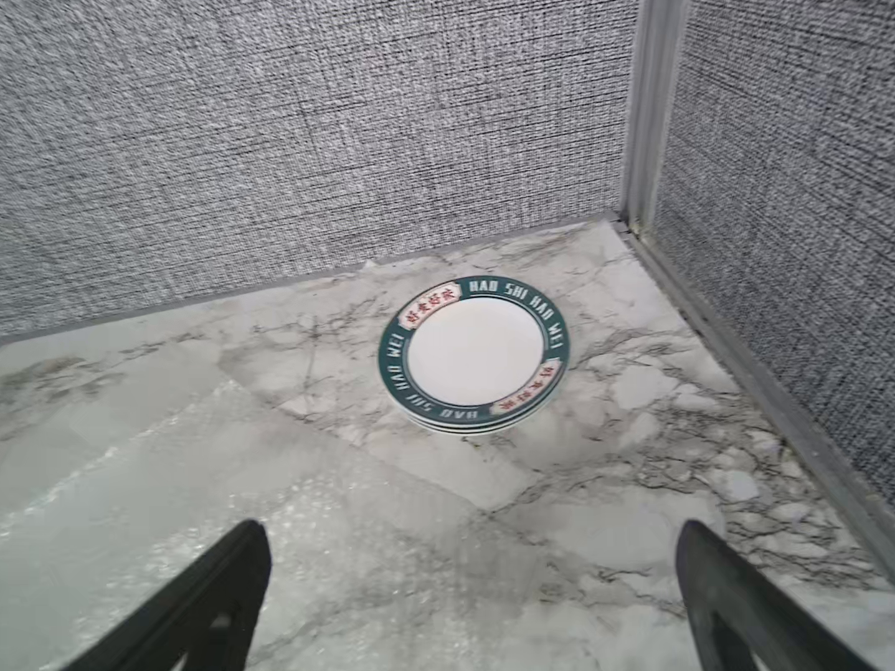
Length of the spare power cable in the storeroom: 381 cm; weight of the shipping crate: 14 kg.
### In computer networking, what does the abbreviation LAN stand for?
Local area network

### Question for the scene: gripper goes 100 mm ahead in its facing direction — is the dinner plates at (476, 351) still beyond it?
yes

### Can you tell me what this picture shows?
Round tableware with a white centre and a dark green lettered rim sits on a marble-patterned surface next to grey textured panels, with dark gripper fingers at the bottom edge.

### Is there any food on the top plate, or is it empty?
The top plate is empty.

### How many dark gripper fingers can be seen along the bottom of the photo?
Two

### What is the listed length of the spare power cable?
The spare power cable is listed as 381 cm long.

